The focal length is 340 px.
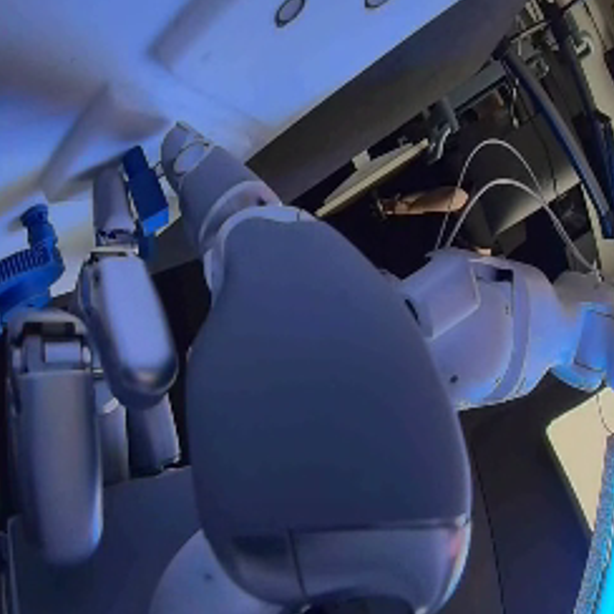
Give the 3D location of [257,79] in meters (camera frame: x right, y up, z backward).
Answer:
(-0.016, 0.076, -0.130)

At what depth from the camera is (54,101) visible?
0.072 metres

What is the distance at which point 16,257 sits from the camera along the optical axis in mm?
132

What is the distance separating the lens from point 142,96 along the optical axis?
0.097 metres

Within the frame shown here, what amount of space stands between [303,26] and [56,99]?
0.091 metres

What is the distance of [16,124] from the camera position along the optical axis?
67 millimetres

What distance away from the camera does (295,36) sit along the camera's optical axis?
0.383 ft

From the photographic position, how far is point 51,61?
0.060 m

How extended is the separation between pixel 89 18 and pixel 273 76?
8.9 centimetres

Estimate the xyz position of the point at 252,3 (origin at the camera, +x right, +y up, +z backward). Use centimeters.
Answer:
(-1.1, 7.1, -8.4)

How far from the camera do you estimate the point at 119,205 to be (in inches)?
4.10

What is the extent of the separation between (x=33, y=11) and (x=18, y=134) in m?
0.041

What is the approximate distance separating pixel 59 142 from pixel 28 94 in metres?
0.028

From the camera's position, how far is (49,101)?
0.233 feet

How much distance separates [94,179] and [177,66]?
0.054 meters

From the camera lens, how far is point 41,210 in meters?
0.113

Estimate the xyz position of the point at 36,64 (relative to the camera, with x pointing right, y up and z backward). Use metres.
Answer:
(-0.064, 0.051, -0.057)

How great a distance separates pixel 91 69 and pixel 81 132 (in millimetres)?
23
